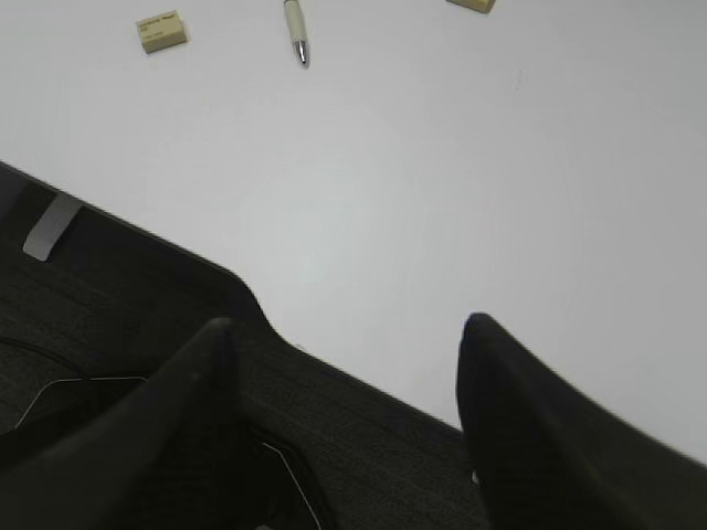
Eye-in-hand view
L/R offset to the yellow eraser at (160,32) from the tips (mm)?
130 millimeters to the left
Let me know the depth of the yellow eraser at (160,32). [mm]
392 millimeters
